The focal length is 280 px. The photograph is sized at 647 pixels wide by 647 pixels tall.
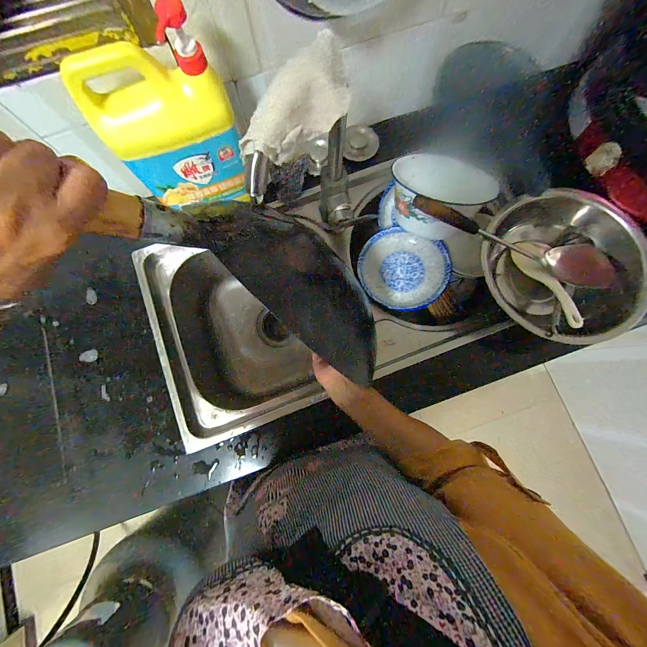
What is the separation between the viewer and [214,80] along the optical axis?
1.189 feet

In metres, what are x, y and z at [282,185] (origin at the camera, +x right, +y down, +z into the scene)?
(-0.081, -0.273, 0.555)

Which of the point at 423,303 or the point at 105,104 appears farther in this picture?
the point at 423,303

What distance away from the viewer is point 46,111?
0.41m

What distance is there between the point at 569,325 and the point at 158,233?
1.862ft

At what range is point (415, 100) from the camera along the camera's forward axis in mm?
560

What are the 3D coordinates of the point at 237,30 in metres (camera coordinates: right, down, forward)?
(-0.117, -0.399, 0.382)

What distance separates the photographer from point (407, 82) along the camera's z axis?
54.0 centimetres

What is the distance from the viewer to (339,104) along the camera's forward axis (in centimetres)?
26.3

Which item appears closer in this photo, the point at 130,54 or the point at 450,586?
the point at 450,586

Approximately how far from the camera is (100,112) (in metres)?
0.35

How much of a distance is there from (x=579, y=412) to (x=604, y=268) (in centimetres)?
43.3

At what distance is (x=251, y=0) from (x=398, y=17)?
224mm

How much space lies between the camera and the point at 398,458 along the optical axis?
0.38 meters

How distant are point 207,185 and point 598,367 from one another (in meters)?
0.87

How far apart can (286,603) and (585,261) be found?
682 millimetres

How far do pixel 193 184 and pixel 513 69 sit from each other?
1.952 feet

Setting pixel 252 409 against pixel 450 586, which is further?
pixel 252 409

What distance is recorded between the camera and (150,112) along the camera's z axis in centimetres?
36.7

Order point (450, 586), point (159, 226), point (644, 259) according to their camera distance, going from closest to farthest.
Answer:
point (450, 586), point (159, 226), point (644, 259)

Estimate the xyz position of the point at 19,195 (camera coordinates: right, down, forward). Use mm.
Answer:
(-148, -63, 137)

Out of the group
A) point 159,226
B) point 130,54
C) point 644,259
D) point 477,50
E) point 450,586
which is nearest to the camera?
point 450,586

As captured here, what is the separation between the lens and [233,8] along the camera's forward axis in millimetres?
364
